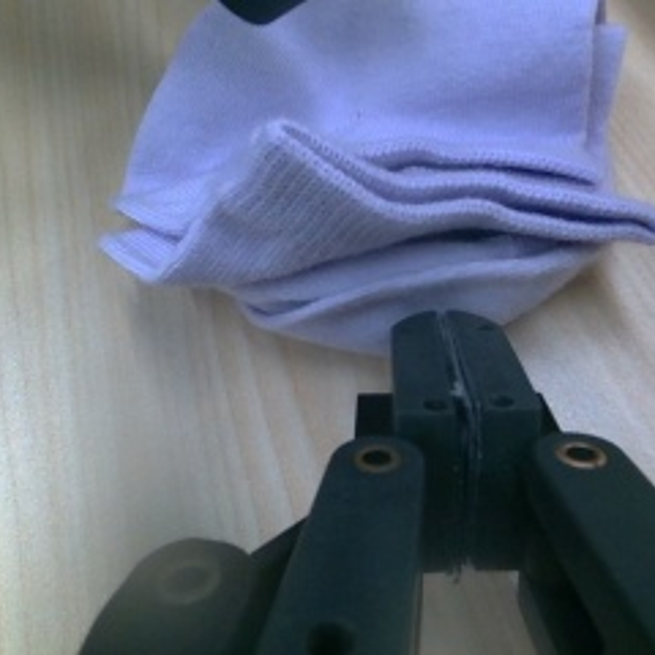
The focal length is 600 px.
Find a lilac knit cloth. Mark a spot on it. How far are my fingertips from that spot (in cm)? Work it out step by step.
Where the fingertips would meet: pixel (436, 361), depth ~ 11.2 cm
Lilac knit cloth: pixel (367, 178), depth ~ 8.7 cm
Forward = object depth - fingertip depth = 8.7 - 11.2 = -2.5 cm
Right of the fingertips ~ -1.2 cm
Down from the fingertips ~ -2.8 cm
Total distance = sqrt(forward**2 + right**2 + down**2) = sqrt((-2.5)**2 + (-1.2)**2 + (-2.8)**2) = 3.9 cm
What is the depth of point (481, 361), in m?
0.082
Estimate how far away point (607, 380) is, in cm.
11.2
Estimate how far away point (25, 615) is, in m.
0.104
